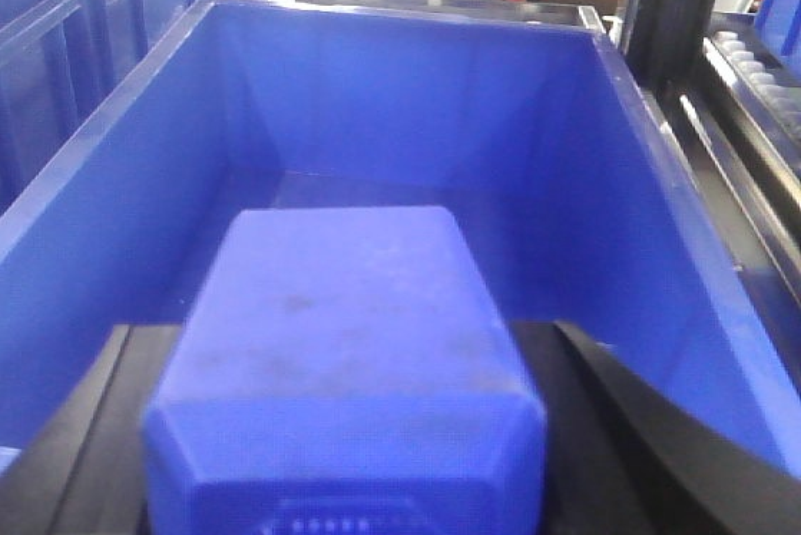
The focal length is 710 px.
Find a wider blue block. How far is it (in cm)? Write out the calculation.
Pixel: (347, 402)
Edge pixels: (164, 376), (526, 376)
Apparent size = 526 - 164 = 362 px
Physical size ≈ 3.7 cm
Depth = focal length * physical size / apparent size = 710 * 3.7 / 362 = 7.3 cm
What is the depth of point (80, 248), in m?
0.404
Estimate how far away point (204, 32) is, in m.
0.594
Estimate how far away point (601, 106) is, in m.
0.545
